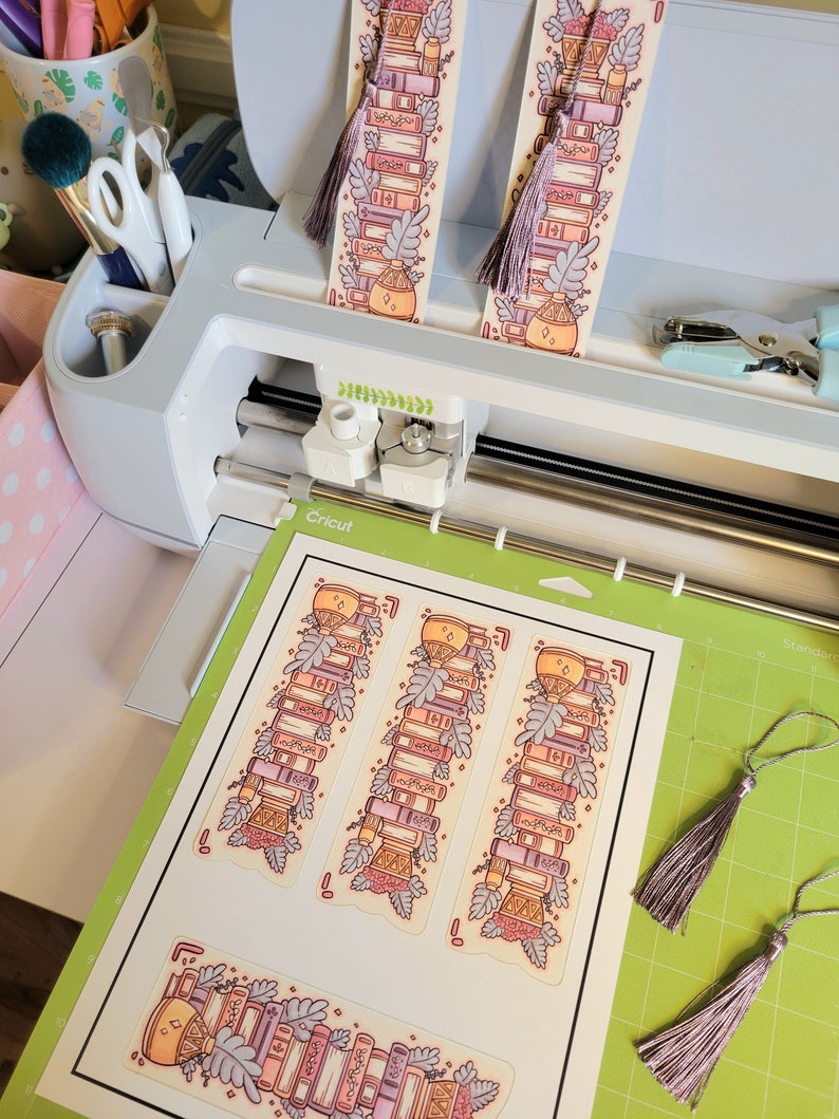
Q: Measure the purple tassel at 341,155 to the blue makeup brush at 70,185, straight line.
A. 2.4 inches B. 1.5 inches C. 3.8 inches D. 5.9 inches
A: D
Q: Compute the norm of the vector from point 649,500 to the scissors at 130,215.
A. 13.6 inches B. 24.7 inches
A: A
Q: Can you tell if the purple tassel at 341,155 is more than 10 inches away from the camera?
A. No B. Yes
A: B
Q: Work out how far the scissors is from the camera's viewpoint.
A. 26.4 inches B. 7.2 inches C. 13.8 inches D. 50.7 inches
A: A
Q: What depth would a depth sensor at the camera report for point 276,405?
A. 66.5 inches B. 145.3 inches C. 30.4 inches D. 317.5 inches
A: C
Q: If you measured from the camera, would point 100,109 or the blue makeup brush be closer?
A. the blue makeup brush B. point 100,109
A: A
